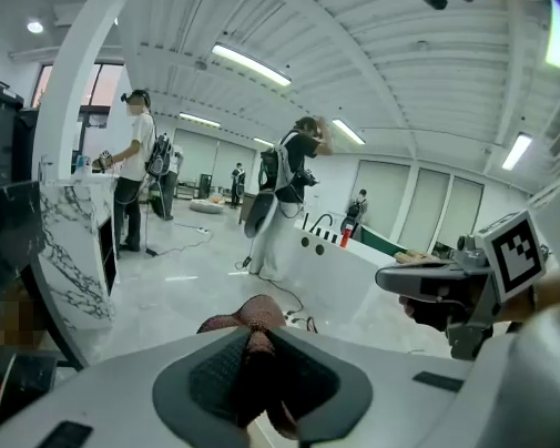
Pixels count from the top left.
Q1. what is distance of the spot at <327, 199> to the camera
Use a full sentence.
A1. Measured from the camera, the spot at <327, 199> is 5.32 m away.

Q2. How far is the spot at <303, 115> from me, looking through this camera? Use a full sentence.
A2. The spot at <303, 115> sits 3.71 m from the camera.

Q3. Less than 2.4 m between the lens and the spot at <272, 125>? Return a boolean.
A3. false

